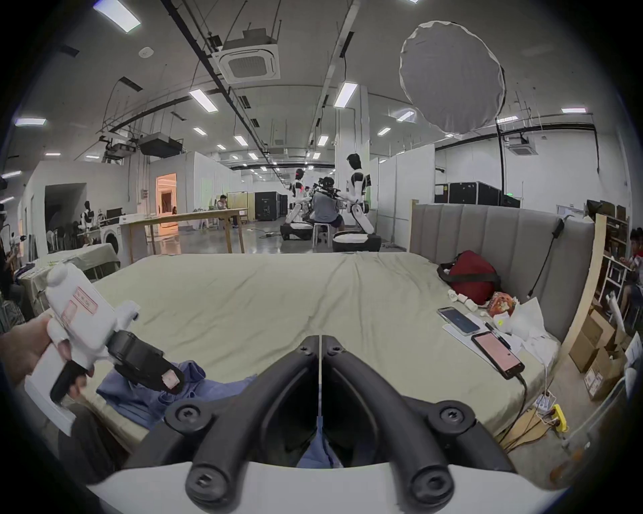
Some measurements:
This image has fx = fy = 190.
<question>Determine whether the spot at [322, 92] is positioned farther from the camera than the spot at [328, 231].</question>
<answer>Yes</answer>
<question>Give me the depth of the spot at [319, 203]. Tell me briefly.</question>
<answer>It's 3.10 meters away.</answer>
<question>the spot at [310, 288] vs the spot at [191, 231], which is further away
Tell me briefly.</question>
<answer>I think the spot at [191, 231].</answer>
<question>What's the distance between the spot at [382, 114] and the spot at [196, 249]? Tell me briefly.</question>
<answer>~7.82 meters</answer>
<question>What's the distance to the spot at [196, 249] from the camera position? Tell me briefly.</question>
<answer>3.71 meters.</answer>
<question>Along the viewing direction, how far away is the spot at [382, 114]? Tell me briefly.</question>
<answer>About 5.82 meters from the camera.</answer>
